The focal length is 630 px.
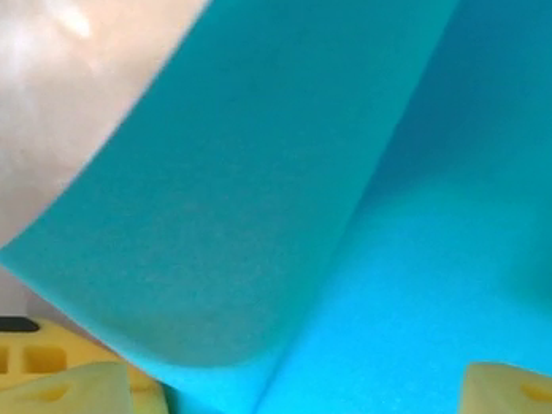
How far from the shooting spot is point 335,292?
128 millimetres

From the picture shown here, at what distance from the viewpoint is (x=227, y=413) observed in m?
0.15

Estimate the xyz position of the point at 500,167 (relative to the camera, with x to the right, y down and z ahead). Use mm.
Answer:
(39, -7, 107)

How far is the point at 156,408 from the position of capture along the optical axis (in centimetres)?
15.0

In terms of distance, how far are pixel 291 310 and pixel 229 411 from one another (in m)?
0.03

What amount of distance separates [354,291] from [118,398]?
0.172ft

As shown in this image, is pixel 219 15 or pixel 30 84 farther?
pixel 30 84

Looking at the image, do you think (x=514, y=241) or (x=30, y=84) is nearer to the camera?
(x=514, y=241)

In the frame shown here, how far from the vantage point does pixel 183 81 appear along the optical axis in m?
0.13

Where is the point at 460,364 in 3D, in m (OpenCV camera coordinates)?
(0.035, 0.029, 0.119)

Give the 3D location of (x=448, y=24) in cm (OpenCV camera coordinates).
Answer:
(3.0, -3.2, 10.5)

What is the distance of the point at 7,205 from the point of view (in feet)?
0.57

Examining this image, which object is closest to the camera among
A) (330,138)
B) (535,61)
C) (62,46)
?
(535,61)

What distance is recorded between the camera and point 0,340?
0.492 ft

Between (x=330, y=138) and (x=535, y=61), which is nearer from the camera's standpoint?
(x=535, y=61)

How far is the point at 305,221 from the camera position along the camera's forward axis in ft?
0.42

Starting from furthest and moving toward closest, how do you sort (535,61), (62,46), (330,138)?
(62,46)
(330,138)
(535,61)

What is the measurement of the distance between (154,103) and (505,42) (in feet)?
0.24

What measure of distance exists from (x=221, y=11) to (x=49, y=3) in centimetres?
5.1

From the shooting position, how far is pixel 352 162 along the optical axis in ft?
0.39

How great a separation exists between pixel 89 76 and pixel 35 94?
0.066ft

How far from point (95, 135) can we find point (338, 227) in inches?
2.58

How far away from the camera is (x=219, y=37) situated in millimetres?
127
